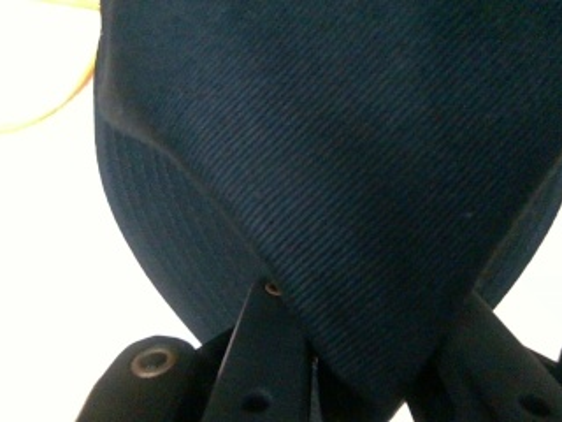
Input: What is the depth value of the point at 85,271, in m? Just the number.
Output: 0.218
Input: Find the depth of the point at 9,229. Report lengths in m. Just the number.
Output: 0.221
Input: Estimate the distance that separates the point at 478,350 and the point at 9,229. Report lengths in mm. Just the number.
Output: 245
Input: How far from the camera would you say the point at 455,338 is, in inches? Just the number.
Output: 2.5
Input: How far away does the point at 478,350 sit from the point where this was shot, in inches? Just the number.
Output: 2.4
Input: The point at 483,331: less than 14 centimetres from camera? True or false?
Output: True.
